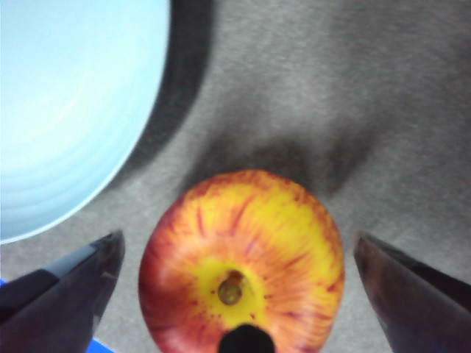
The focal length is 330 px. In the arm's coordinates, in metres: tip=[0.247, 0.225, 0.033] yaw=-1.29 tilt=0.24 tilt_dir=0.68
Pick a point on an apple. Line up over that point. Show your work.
Apple: pixel (243, 257)
Spot straight below the gripper: (241, 239)
Error right in the image ≈ 0.003 m
Error up in the image ≈ 0.008 m, after correcting for the viewing angle (in raw pixels, the point is below the landing spot)
Image right, in the arm's axes = (cos(yaw), sin(yaw)) = (cos(-1.29), sin(-1.29)) = (0.277, -0.961)
Image up, in the arm's axes = (-sin(yaw), cos(yaw)) = (0.961, 0.277)
Move = error right × image right + error up × image up = 0.003 × (0.277, -0.961) + 0.008 × (0.961, 0.277) = (0.009, -0.001) m
Goal = tip + move = (0.247, 0.225) + (0.009, -0.001) = (0.256, 0.224) m
Distance to move = √(0.009² + (-0.001)²) = 0.009 m
Lined up to begin with (within 0.02 m)? 0.009 < 0.02, so yes
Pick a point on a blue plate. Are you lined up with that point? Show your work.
Blue plate: pixel (67, 103)
Spot straight below the gripper: (241, 239)
Error right in the image ≈ -0.081 m
Error up in the image ≈ 0.054 m
Image right, in the arm's axes = (cos(yaw), sin(yaw)) = (cos(-1.29), sin(-1.29)) = (0.277, -0.961)
Image up, in the arm's axes = (-sin(yaw), cos(yaw)) = (0.961, 0.277)
Move = error right × image right + error up × image up = -0.081 × (0.277, -0.961) + 0.054 × (0.961, 0.277) = (0.029, 0.093) m
Goal = tip + move = (0.247, 0.225) + (0.029, 0.093) = (0.276, 0.318) m
Distance to move = √(0.029² + 0.093²) = 0.097 m
Lined up (within 0.02 m)? 0.097 ≥ 0.02, so no
